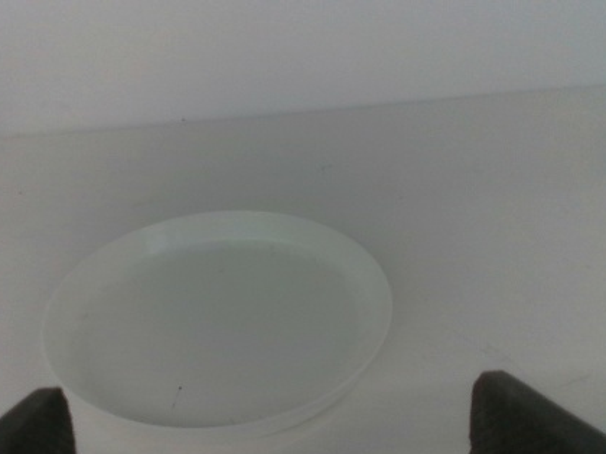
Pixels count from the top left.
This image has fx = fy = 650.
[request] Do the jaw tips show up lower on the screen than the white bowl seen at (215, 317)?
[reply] Yes.
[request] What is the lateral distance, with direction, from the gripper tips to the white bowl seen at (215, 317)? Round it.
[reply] Best guess: 3cm left.
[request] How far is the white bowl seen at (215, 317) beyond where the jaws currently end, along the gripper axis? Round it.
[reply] It's 23cm.
